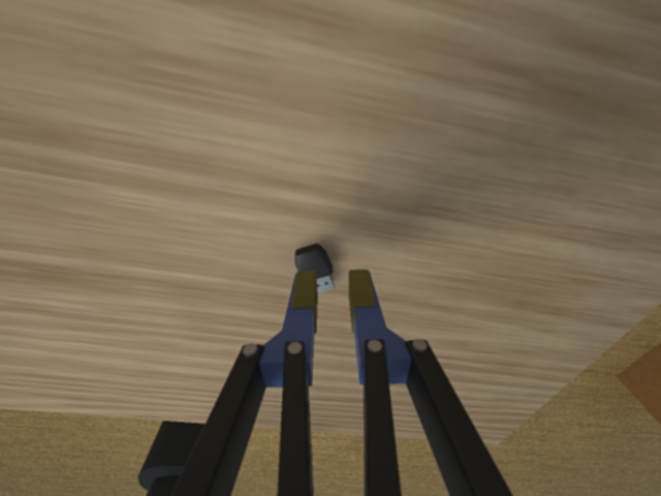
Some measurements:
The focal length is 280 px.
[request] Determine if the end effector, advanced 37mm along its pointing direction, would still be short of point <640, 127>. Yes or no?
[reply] No
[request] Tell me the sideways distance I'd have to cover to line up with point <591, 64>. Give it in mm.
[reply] Close to 102mm to the right.
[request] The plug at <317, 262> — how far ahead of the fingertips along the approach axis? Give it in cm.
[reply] Close to 1.8cm.
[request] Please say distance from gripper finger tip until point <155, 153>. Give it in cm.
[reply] About 10.1cm.
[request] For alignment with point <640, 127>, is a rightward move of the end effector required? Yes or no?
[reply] Yes
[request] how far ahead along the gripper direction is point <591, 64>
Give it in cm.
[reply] About 2.6cm along the axis.
